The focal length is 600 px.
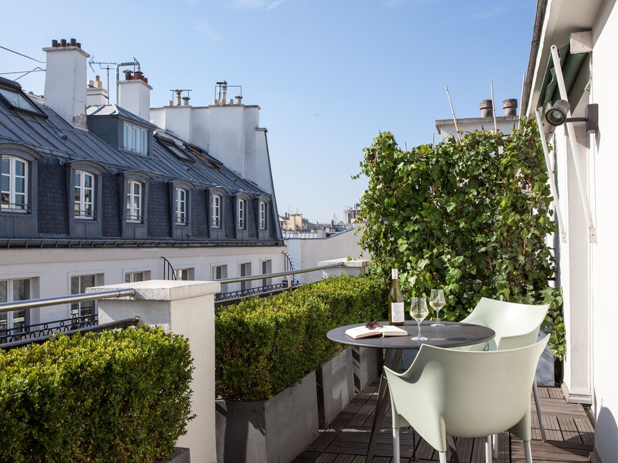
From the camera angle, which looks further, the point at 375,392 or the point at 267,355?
the point at 375,392

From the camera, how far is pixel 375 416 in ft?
11.5

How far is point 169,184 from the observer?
1746 centimetres

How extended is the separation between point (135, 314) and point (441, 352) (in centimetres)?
150

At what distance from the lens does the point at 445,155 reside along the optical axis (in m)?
5.97

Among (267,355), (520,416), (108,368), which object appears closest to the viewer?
(108,368)

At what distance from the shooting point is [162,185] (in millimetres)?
17278

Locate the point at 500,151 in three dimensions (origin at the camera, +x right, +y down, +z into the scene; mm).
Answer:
(2030, -846, 6357)

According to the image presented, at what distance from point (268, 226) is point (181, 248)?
627cm

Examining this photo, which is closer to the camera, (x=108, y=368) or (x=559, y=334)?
(x=108, y=368)

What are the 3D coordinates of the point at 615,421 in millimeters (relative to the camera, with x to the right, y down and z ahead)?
(1569, 971, 3074)

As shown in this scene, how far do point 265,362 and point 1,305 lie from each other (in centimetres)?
154

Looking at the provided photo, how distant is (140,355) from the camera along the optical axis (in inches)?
94.6

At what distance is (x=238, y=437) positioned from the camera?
11.3 ft

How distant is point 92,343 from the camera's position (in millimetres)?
2485

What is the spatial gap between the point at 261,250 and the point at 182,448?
64.3ft

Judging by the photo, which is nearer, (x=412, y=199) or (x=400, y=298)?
(x=400, y=298)

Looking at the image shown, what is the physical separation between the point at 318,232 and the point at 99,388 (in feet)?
103

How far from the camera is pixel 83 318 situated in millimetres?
12748

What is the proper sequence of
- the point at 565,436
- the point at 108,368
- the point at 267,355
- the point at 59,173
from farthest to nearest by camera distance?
the point at 59,173
the point at 565,436
the point at 267,355
the point at 108,368

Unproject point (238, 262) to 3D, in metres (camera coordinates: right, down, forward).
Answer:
(-2.42, 1.08, 20.76)

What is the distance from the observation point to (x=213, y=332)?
11.0 ft

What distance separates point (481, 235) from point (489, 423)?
11.1ft
